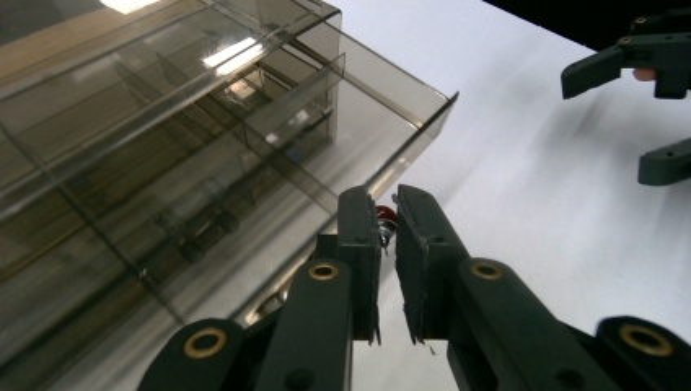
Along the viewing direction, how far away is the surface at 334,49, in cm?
19.4cm
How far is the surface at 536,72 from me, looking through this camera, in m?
0.337m
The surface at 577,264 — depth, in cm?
23.0cm
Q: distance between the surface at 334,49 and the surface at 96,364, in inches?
8.2in
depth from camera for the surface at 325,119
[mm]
242mm
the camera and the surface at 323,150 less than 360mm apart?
yes
